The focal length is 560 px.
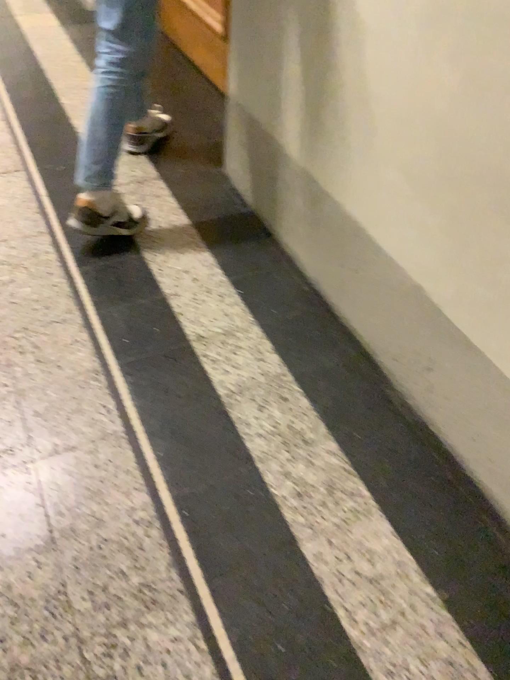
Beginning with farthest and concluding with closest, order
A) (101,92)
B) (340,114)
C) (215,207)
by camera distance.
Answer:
(215,207) → (101,92) → (340,114)

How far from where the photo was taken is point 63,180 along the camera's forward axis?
2025mm

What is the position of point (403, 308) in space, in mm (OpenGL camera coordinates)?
(368, 61, -1387)

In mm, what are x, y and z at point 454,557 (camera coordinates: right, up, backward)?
(409, -460, -1152)

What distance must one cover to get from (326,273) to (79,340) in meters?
0.74

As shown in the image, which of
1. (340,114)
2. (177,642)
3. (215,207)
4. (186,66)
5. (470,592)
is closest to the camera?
(177,642)

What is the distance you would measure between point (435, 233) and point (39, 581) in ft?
3.42

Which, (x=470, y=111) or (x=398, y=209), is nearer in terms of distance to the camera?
(x=470, y=111)

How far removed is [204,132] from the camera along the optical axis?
2.35 meters

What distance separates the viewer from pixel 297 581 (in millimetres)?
1099

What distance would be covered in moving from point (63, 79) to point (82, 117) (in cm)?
36

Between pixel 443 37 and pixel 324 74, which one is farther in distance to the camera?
pixel 324 74

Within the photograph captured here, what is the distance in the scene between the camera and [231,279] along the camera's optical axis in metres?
1.71

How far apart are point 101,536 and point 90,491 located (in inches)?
4.1

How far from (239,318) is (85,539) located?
0.71 metres

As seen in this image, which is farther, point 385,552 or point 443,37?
point 385,552

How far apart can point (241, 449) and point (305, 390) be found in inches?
9.4

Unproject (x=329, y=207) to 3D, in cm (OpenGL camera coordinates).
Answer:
(21, 35, -159)

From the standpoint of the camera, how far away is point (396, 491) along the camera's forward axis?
1250mm

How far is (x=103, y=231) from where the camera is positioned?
174cm

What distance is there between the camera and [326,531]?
1.17 m

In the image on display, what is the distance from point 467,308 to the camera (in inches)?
45.0

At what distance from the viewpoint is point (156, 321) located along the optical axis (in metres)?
1.55
